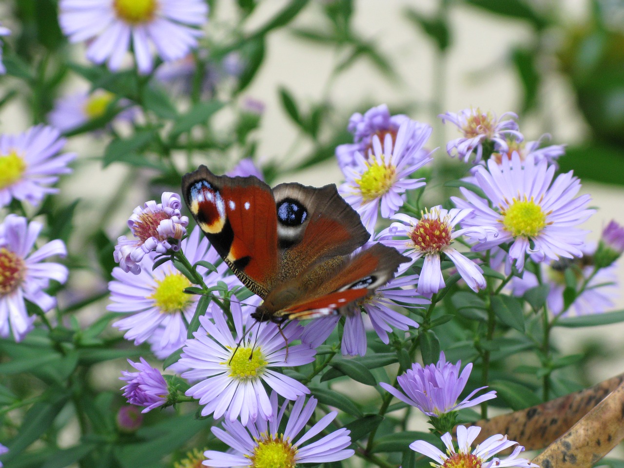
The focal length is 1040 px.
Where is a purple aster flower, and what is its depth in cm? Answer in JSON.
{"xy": [528, 210], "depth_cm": 21.4}
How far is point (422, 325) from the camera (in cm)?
20.7
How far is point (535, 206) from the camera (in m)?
0.216
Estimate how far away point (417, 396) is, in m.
0.195
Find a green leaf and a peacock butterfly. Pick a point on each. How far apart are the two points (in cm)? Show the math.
Green leaf: pixel (401, 441), depth ≈ 21.0 cm
Peacock butterfly: pixel (289, 244), depth ≈ 22.5 cm
Offset across the image ≈ 4.6 cm
Depth offset = 22.5 − 21.0 = 1.5 cm
Straight-line distance = √(offset across the image² + depth offset²) = √(4.6² + 1.5²) = 4.8 cm
